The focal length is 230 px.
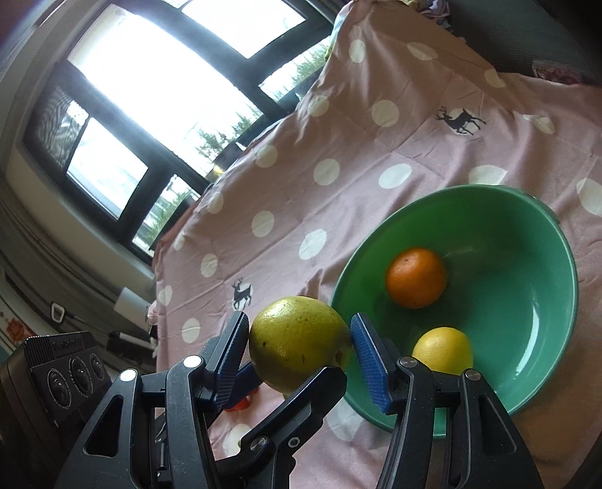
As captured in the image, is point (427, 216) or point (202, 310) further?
point (202, 310)

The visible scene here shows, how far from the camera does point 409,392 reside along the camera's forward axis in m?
0.06

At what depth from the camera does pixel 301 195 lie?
51.2 cm

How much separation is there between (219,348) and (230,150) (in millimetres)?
1327

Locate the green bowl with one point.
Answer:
(526, 301)

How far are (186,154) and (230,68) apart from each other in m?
0.54

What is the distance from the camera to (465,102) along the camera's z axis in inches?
11.13

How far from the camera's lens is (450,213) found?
0.582ft

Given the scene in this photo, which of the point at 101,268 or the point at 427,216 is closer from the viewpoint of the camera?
the point at 427,216

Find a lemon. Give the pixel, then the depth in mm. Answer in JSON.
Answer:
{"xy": [442, 350], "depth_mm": 126}

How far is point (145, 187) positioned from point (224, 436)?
4.173ft

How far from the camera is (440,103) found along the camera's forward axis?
321 millimetres

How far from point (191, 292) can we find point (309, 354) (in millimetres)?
577

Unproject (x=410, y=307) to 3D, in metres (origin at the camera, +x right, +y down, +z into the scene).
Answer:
(0.102, 0.046, 0.193)

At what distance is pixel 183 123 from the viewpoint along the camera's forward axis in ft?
3.31

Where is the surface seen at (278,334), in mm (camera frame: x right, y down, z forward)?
(-10, 36, 105)

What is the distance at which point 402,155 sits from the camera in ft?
1.22

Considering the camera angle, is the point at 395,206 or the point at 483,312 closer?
the point at 483,312

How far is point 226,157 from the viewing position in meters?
1.20
